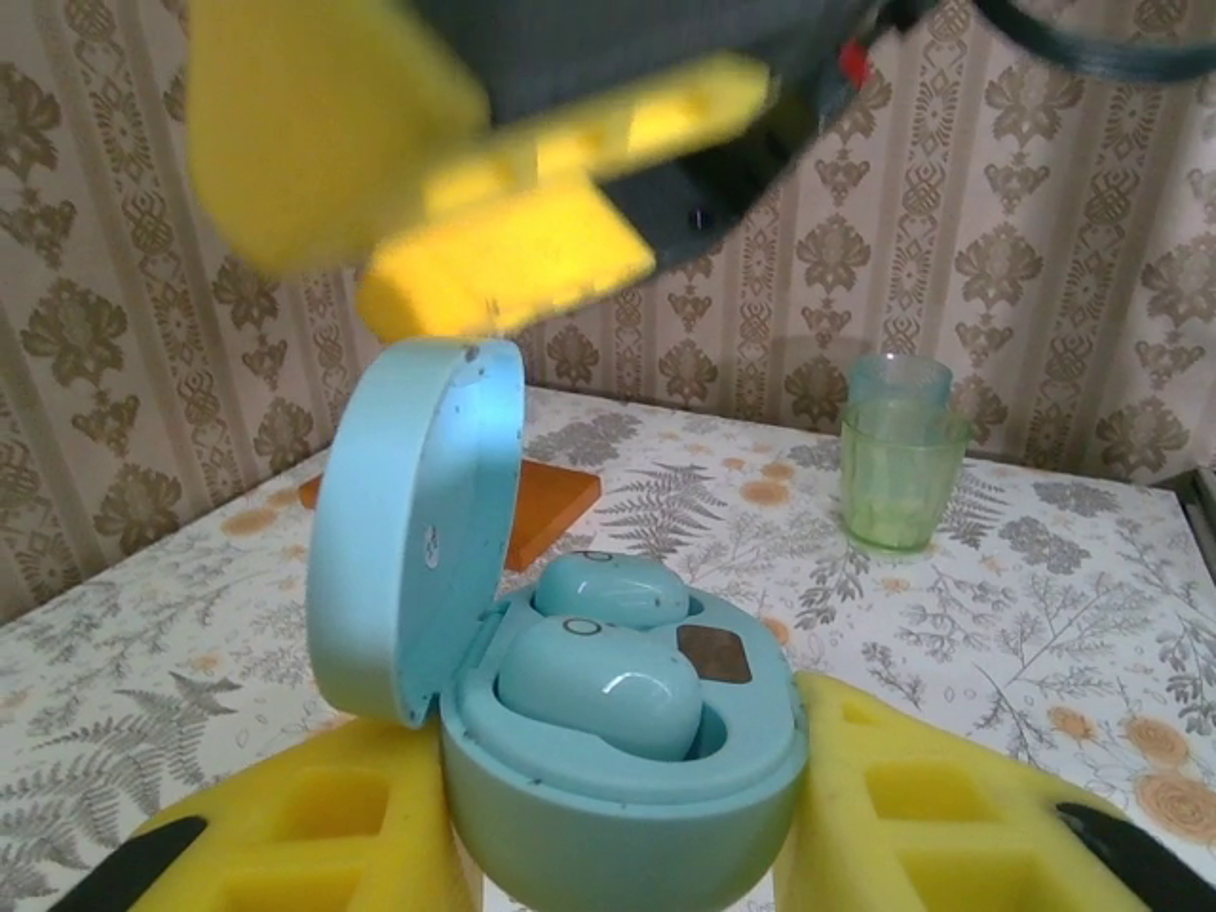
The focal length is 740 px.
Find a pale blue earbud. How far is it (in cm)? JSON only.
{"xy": [576, 673], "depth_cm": 7.2}
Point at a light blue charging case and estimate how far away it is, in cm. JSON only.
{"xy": [580, 825], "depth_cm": 6.2}
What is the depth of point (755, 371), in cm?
77.2
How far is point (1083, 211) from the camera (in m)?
0.592
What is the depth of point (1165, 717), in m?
0.386
